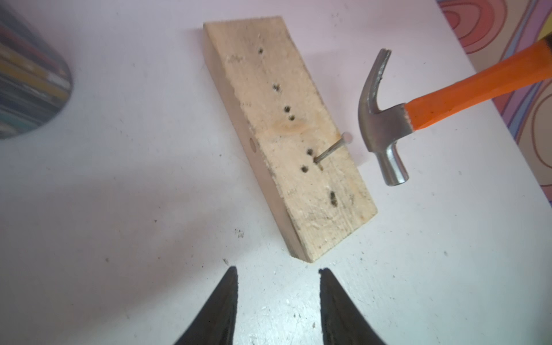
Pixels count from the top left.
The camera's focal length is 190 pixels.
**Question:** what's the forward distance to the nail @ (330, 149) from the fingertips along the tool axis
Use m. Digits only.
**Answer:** 0.074

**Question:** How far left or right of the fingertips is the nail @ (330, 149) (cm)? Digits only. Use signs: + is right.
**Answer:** 4.0

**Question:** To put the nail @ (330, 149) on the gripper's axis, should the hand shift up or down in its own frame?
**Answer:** up

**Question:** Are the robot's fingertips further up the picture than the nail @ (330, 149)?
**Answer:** no

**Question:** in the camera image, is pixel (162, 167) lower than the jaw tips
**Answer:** no

